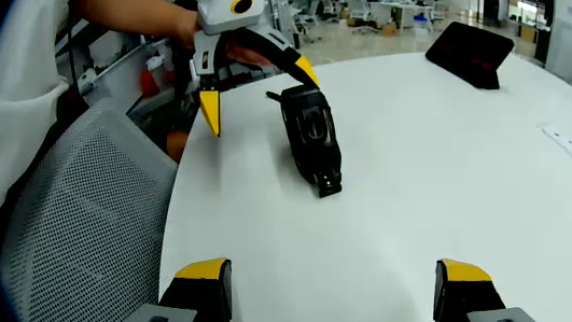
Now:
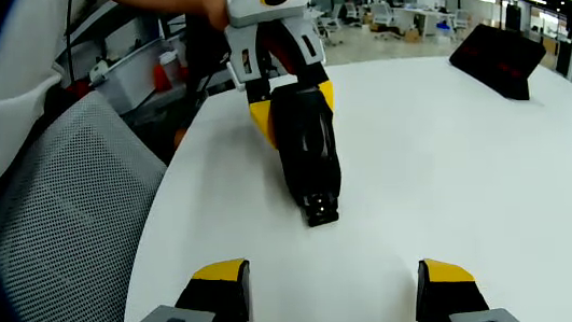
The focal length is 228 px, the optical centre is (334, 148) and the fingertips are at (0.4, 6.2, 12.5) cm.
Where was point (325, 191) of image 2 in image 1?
[329, 168]
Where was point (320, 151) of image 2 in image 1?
[324, 140]
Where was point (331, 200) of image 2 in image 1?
[335, 175]
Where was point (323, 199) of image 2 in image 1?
[328, 175]
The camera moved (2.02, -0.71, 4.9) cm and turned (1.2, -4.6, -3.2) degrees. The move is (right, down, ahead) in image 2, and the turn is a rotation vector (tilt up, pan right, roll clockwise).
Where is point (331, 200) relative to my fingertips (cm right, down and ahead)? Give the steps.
In image 1: (335, 175)
Lens distortion: small
With the camera's turn undone = (335, 175) rotated by (-1.2, 4.6, 3.2) degrees = (352, 180)
Parallax in x = 352 − 331 = 21 px
Pixels from centre = 352 − 334 = 18 px
Depth = (focal length × move right − pixels from centre × move ahead) ÷ parallax = (228 × 2.02 − 18 × 4.9) ÷ 21 = (460.56 − 88.2) ÷ 21 = 372.36 ÷ 21 = 17.7 cm
Right of the camera = (x − centre x) × depth ÷ focal length = (331 − 334) × 17.7 ÷ 228 = -0.2 cm
Down from the camera = (y − centre y) × depth ÷ focal length = (200 − 148) × 17.7 ÷ 228 = 4.0 cm
Offset = (right, down, depth) − fingertips = (-0.2, 4.0, 17.7) − (0.4, 6.2, 12.5) = (-0.6, -2.2, 5.2) cm
Between the fingers? no
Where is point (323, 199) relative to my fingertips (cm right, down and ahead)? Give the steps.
In image 1: (328, 175)
Lens distortion: small
With the camera's turn undone = (328, 175) rotated by (-1.2, 4.6, 3.2) degrees = (345, 180)
Parallax in x = 345 − 323 = 22 px
Pixels from centre = 345 − 334 = 11 px
Depth = (focal length × move right − pixels from centre × move ahead) ÷ parallax = (228 × 2.02 − 11 × 4.9) ÷ 22 = (460.56 − 53.9) ÷ 22 = 406.66 ÷ 22 = 18.5 cm
Right of the camera = (x − centre x) × depth ÷ focal length = (323 − 334) × 18.5 ÷ 228 = -0.9 cm
Down from the camera = (y − centre y) × depth ÷ focal length = (199 − 148) × 18.5 ÷ 228 = 4.1 cm
Offset = (right, down, depth) − fingertips = (-0.9, 4.1, 18.5) − (0.4, 6.2, 12.5) = (-1.3, -2.1, 6.0) cm
Between the fingers? no
